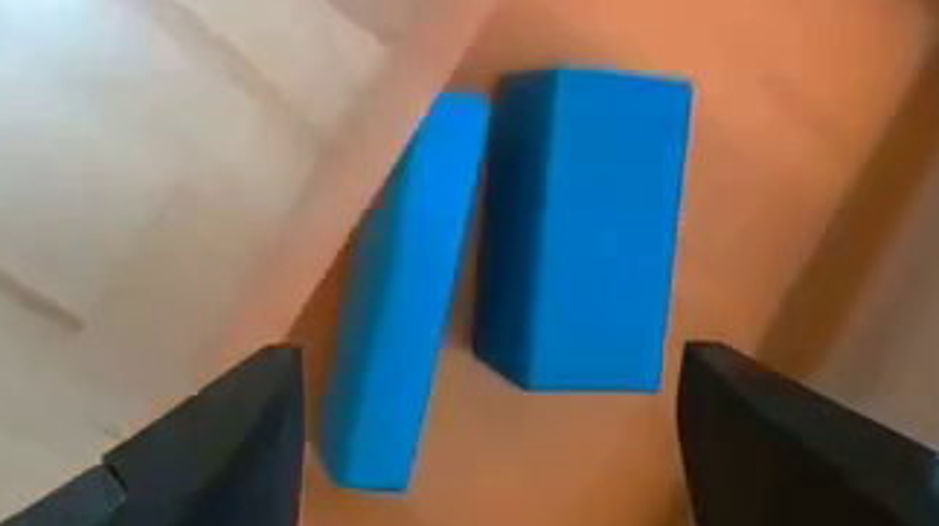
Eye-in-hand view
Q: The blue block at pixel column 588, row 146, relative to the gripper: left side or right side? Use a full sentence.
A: Compared with the jaws, the blue block at pixel column 588, row 146 is off to the right.
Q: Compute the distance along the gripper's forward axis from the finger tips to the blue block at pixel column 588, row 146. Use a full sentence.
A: In the pointing direction, the distance still to close between the jaws and the blue block at pixel column 588, row 146 is 71mm.
